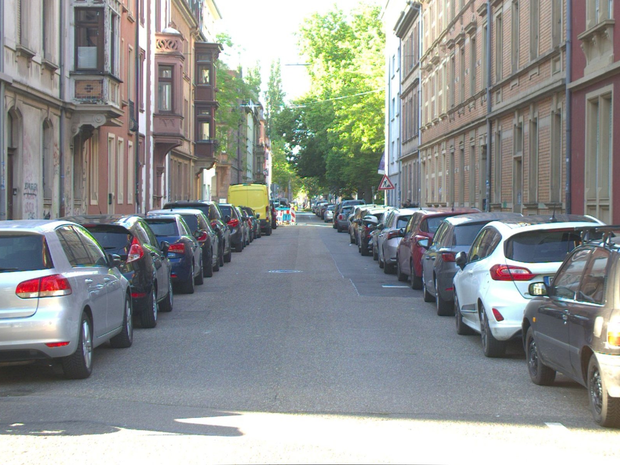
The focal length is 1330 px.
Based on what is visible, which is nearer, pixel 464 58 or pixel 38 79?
pixel 38 79

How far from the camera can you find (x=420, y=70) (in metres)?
74.6

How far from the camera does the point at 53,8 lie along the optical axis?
31734 millimetres

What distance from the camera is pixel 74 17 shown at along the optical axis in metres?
34.3

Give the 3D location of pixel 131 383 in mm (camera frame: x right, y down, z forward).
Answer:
(-1576, 1321, 11751)

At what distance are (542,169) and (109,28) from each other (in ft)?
39.2

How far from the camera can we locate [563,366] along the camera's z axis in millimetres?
11341

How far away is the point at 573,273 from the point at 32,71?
2038 cm

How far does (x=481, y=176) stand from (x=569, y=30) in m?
15.4

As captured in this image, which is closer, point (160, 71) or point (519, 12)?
point (519, 12)

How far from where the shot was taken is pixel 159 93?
5321 centimetres

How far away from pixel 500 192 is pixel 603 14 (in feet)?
46.6

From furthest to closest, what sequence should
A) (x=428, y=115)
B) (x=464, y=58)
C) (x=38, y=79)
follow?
(x=428, y=115)
(x=464, y=58)
(x=38, y=79)

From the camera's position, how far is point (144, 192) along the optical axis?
4885 centimetres

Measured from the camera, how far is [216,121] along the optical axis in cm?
7728

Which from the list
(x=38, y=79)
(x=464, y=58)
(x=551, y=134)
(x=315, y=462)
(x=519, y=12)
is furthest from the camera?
(x=464, y=58)

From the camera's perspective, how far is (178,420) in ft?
31.7

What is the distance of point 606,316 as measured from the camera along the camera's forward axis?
9621 millimetres

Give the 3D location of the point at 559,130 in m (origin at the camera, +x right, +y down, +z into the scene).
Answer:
(5.92, -2.41, 31.46)

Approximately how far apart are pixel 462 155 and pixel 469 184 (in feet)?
9.02

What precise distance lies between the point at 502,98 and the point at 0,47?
1846 cm

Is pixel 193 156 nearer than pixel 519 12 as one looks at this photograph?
No

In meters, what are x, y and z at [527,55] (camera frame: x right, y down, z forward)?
(6.03, -4.87, 36.62)
